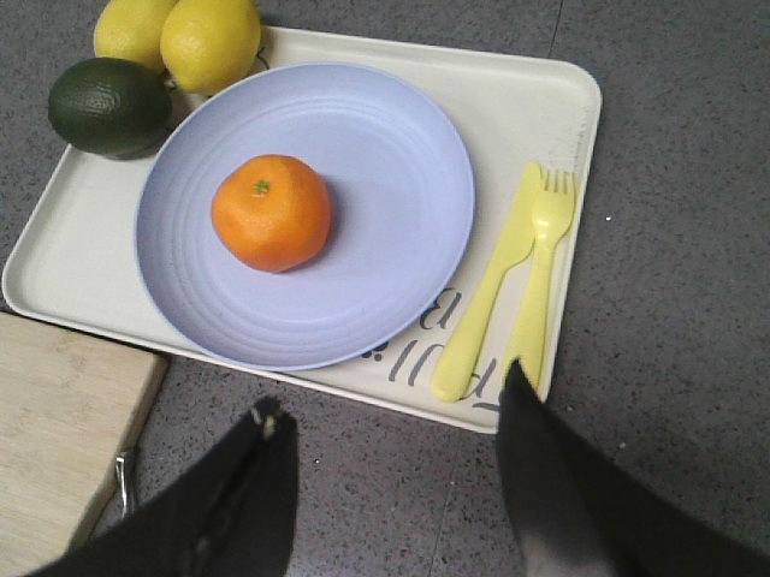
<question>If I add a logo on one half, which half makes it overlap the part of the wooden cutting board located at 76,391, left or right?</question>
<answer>left</answer>
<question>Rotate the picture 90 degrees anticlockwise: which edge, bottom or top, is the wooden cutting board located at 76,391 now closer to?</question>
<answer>bottom</answer>
